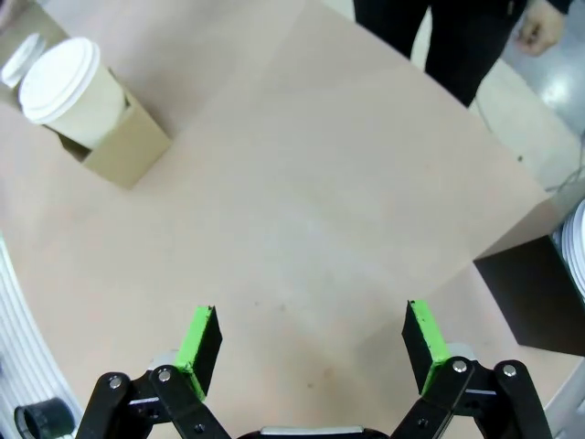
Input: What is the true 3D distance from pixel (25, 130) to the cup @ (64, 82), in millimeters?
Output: 346 millimeters
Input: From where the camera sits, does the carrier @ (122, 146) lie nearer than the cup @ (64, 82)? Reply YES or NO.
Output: NO
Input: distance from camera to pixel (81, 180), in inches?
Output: 15.0 inches
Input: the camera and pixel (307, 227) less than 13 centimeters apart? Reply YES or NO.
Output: NO
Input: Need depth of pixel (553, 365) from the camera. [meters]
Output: 0.264 meters
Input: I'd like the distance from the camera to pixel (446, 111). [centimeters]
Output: 33.9 centimeters
